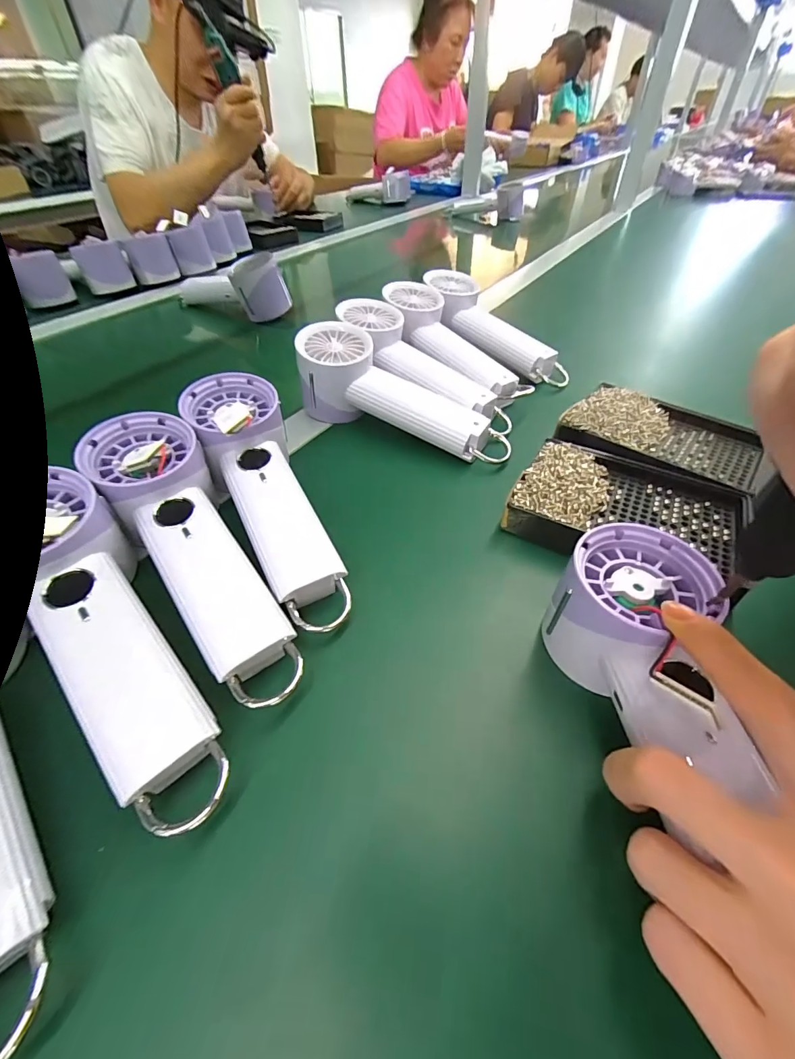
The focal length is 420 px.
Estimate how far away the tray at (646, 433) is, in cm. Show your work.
Edge pixels: (568, 408), (761, 465)
True size: about 15.6 cm
Size in pixels = sqrt((761 - 568)^2 + (465 - 408)^2) = 201 px
Distance from the camera = focal length * true size / size in pixels = 420 * 15.6 / 201 = 32.6 cm
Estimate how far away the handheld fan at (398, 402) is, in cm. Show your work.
Edge pixels: (301, 385), (510, 444)
True size: about 18.1 cm
Size in pixels = sqrt((510 - 301)^2 + (444 - 385)^2) = 217 px
Distance from the camera = focal length * true size / size in pixels = 420 * 18.1 / 217 = 35.0 cm
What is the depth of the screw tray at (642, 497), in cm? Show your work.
Edge pixels: (509, 490), (734, 556)
True size: about 15.3 cm
Size in pixels = sqrt((734 - 509)^2 + (556 - 490)^2) = 234 px
Distance from the camera = focal length * true size / size in pixels = 420 * 15.3 / 234 = 27.5 cm
